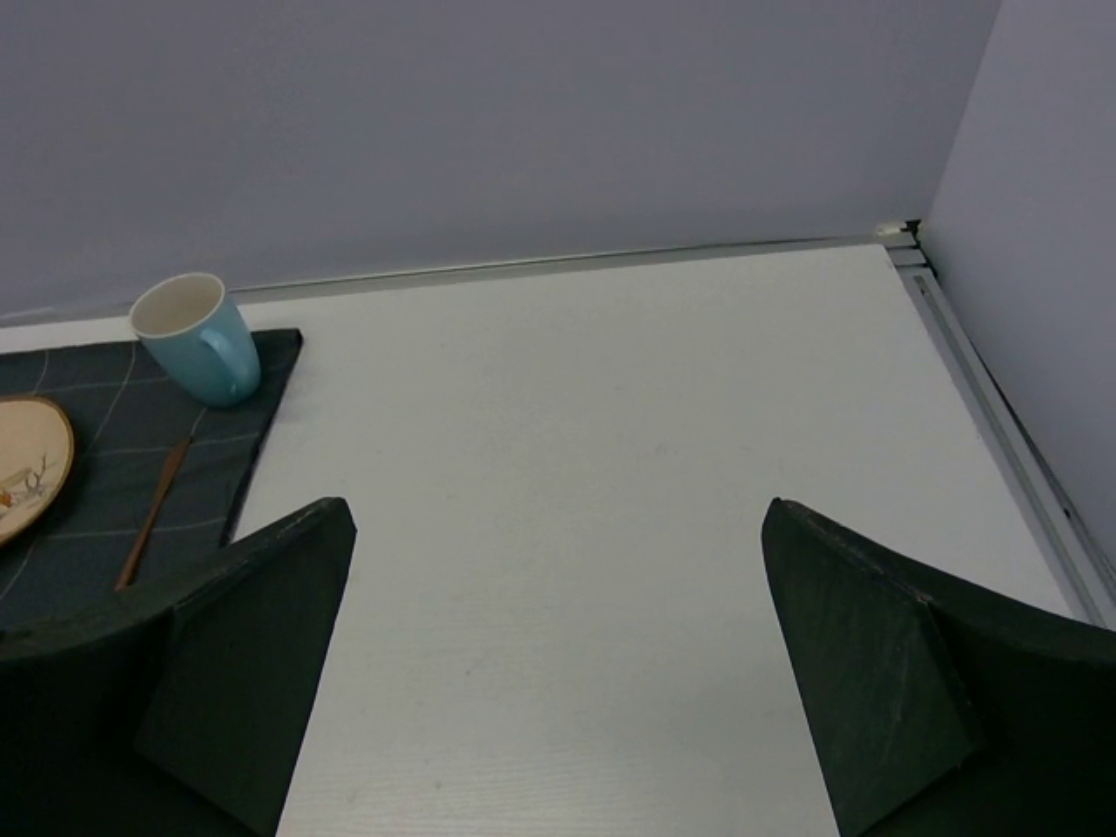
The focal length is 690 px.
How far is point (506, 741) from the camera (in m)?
0.417
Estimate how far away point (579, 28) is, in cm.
55.6
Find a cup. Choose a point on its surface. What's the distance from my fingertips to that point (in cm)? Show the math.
Where the fingertips would meet: pixel (552, 512), depth ≈ 14.9 cm
Cup: pixel (196, 337), depth ≈ 55.9 cm
Forward = object depth - fingertip depth = 55.9 - 14.9 = 41.0 cm
Right of the fingertips ≈ -29.1 cm
Down from the fingertips ≈ -8.5 cm
Total distance = √(forward² + right² + down²) = √(41.0² + (-29.1)² + (-8.5)²) = 51.0 cm
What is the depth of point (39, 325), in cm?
77.9
